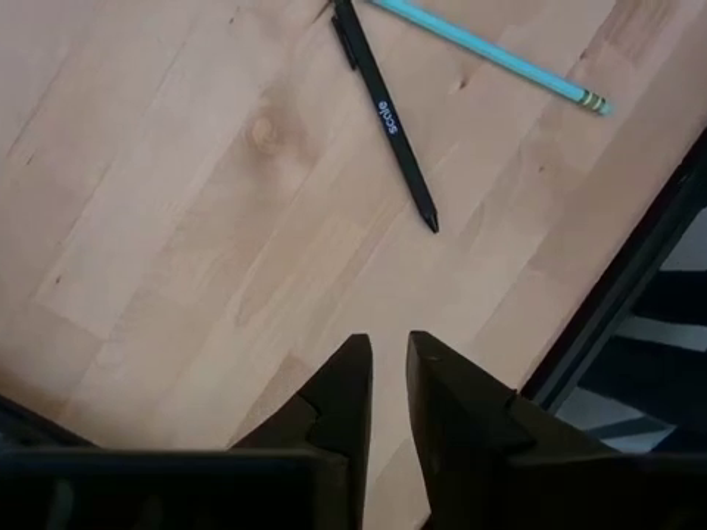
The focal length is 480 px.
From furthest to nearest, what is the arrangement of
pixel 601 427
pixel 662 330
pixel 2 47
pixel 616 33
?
pixel 662 330 → pixel 601 427 → pixel 616 33 → pixel 2 47

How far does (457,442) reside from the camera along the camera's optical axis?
0.221 ft

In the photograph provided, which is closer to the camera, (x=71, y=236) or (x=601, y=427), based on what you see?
(x=71, y=236)

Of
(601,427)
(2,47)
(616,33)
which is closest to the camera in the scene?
(2,47)

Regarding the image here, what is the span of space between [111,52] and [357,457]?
26.5cm

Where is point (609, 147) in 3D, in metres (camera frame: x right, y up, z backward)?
(0.158, 0.072, -0.301)

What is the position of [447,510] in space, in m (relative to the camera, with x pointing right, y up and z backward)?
(0.015, -0.038, -0.074)

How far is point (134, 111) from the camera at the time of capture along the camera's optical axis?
25.6cm

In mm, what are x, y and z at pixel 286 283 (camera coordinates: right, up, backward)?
(-40, -11, -282)

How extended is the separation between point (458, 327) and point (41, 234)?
9.87 inches

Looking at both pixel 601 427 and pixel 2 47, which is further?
pixel 601 427

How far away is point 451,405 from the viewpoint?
0.070 metres

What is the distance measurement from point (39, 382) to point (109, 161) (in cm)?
13.5

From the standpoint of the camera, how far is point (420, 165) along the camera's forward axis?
285mm

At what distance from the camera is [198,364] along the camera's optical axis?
0.281m

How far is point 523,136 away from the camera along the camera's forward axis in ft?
0.957

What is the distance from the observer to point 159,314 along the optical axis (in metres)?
0.273

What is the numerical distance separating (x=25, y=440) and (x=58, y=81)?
0.198 meters

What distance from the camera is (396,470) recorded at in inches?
12.29

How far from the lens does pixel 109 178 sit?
0.259 meters

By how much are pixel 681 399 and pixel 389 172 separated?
2.676 ft

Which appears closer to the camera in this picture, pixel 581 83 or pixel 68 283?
pixel 68 283

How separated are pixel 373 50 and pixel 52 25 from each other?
0.172 metres
